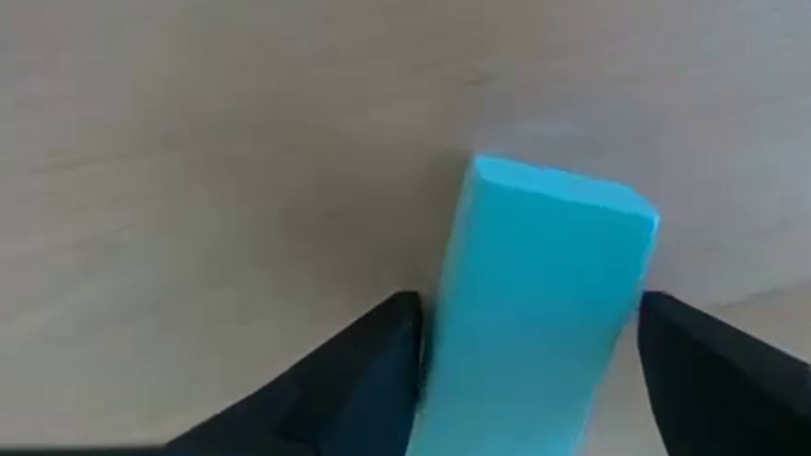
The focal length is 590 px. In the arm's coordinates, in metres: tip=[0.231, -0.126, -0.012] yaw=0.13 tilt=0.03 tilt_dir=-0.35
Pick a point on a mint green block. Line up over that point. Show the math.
Mint green block: at (532, 335)
Going straight down, the gripper lands at: (539, 316)
Error right in the picture ≈ -0.003 m
Error up in the picture ≈ 0.004 m
Picture right, in the arm's axes = (cos(yaw), sin(yaw)) = (cos(0.13), sin(0.13)) = (0.992, 0.130)
Picture up, in the arm's axes = (-sin(yaw), cos(yaw)) = (-0.130, 0.992)
Move = error right × picture right + error up × picture up = -0.003 × (0.992, 0.130) + 0.004 × (-0.130, 0.992) = (-0.003, 0.004) m
New position = tip + move = (0.231, -0.126) + (-0.003, 0.004) = (0.228, -0.122) m
Distance to move = √((-0.003)² + 0.004²) = 0.005 m
Lined up before moving (within 0.02 m)? 0.005 < 0.02, so yes
